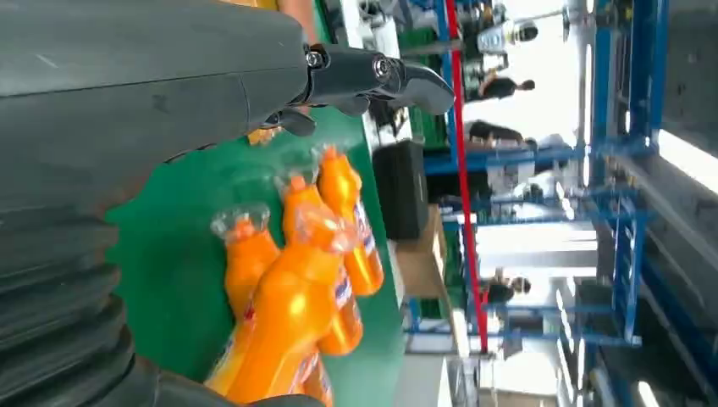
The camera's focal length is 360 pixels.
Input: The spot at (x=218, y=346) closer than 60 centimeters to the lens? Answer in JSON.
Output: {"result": true}
